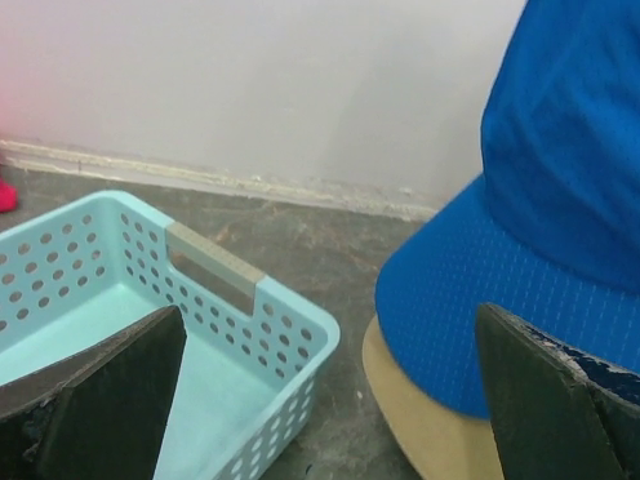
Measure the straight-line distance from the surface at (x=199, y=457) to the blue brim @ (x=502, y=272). About 20.9 centimetres, straight-line.
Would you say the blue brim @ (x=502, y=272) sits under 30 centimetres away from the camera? Yep.
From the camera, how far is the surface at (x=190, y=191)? 51.7 centimetres from the camera.
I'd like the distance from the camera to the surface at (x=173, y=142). The surface at (x=173, y=142) sits about 50.8 centimetres away.
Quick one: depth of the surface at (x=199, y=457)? Looks like 29.8 centimetres.
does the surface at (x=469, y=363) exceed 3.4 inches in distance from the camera Yep.
